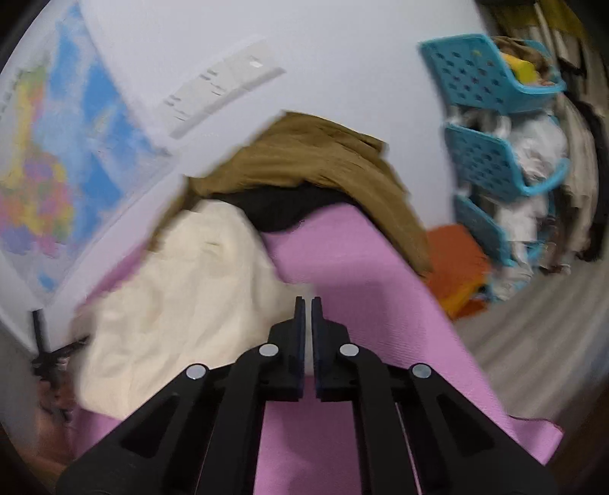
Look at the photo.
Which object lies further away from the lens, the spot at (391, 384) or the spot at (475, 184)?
spot at (475, 184)

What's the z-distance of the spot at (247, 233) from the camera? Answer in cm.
21.9

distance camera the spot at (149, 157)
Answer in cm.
37.8

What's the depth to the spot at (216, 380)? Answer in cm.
6.6

